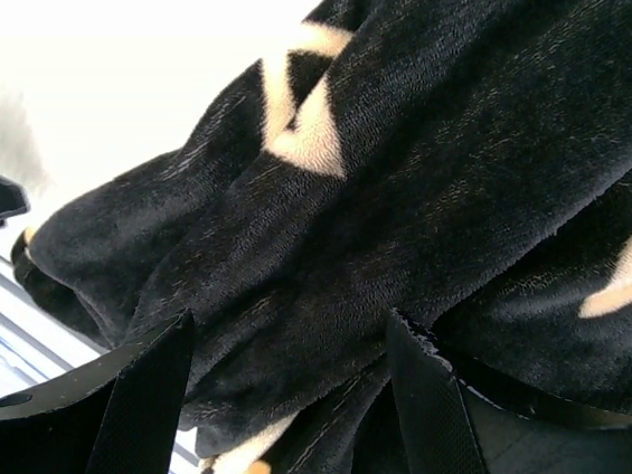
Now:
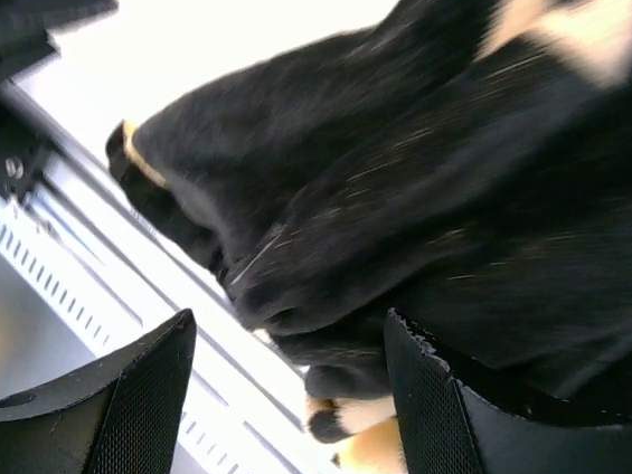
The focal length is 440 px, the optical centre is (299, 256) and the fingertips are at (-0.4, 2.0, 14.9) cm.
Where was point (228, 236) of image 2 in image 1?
[109, 325]
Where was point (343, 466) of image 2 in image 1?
out of view
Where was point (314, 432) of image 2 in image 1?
out of view
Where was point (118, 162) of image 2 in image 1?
[21, 265]
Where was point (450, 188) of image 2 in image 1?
[245, 268]
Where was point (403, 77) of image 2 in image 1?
[207, 186]
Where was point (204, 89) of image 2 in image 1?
[64, 211]
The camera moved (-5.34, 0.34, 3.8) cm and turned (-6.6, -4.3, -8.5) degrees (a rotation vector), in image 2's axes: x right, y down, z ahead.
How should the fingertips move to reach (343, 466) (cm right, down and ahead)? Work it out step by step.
Match in image 1: out of view, so can't triangulate
Depth by eye ≈ 19.6 cm
Right of the camera ≈ 2.0 cm
Down from the camera ≈ 9.5 cm
Offset = (right, down, depth) − fingertips = (2.0, 9.5, 19.6) − (-0.4, 2.0, 14.9) = (2.4, 7.5, 4.7) cm
Is that point where the fingertips would close? no
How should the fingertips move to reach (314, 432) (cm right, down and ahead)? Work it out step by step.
Match in image 1: out of view, so can't triangulate
Depth by eye ≈ 19.4 cm
Right of the camera = (x − centre x) × depth ÷ focal length = (314 − 299) × 19.4 ÷ 440 = 0.7 cm
Down from the camera = (y − centre y) × depth ÷ focal length = (432 − 256) × 19.4 ÷ 440 = 7.8 cm
Offset = (right, down, depth) − fingertips = (0.7, 7.8, 19.4) − (-0.4, 2.0, 14.9) = (1.1, 5.8, 4.5) cm
Is that point where the fingertips would close? no
